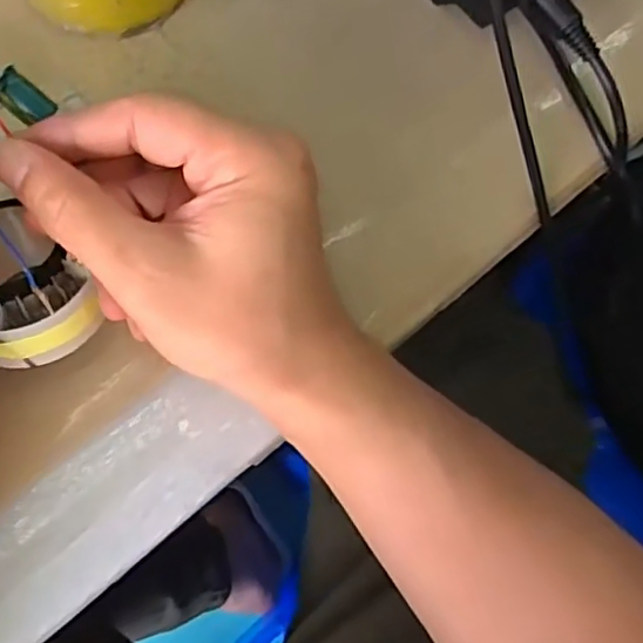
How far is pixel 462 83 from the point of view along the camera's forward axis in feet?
1.081

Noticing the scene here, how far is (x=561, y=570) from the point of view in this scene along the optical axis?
0.286 meters

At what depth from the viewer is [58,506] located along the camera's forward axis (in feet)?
0.932

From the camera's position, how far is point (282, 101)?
33.3 cm

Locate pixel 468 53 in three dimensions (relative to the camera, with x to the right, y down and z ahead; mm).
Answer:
(64, -121, 330)

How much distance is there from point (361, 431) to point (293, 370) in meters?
0.036

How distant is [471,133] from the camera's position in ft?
1.082

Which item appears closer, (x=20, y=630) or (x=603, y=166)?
(x=20, y=630)

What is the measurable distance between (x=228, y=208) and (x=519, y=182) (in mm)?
163

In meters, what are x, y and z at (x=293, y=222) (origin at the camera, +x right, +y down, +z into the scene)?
(-0.010, -0.032, 0.228)

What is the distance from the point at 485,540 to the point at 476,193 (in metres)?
0.148

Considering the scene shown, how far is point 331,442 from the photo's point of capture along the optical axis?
268mm

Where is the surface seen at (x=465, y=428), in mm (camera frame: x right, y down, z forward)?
(53, 41, 287)

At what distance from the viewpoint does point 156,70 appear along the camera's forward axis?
333 millimetres

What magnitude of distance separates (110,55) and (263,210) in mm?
167

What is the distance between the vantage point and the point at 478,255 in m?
0.334

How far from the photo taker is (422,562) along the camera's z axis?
0.293 meters

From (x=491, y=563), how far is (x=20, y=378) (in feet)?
0.665

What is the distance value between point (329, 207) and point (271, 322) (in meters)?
0.119
